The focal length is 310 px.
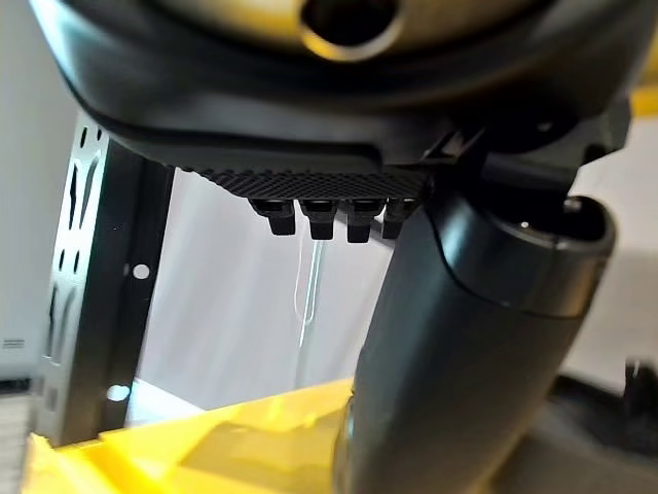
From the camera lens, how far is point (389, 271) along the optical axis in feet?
0.267

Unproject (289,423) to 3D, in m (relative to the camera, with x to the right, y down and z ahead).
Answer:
(-0.024, 0.072, 0.136)

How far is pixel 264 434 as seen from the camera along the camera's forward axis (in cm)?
11.7

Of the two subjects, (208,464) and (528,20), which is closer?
(528,20)

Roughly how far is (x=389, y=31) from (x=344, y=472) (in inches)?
4.36

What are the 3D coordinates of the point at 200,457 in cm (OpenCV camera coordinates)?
(-5.0, 6.9, 10.9)

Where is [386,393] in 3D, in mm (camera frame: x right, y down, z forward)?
(11, 34, 80)

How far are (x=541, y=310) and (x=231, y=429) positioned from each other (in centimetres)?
11.6

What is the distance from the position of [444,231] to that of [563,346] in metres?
0.036

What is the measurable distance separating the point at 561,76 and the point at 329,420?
0.145 meters

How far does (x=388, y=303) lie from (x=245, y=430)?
3.21 inches

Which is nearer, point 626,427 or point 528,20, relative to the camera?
point 528,20

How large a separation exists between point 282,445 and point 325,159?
11.2 centimetres

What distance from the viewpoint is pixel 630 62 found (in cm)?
4.6

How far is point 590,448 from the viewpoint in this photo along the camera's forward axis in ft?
0.337

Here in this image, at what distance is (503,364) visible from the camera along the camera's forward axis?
6.5cm

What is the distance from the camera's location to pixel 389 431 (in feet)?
0.267

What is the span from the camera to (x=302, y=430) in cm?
13.2

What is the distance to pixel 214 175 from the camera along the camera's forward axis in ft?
0.256

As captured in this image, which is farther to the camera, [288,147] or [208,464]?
[208,464]

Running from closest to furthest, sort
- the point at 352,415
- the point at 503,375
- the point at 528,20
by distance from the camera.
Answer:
the point at 528,20 < the point at 503,375 < the point at 352,415

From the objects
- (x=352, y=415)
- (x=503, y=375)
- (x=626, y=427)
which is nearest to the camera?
(x=503, y=375)

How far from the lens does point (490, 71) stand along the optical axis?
46 mm
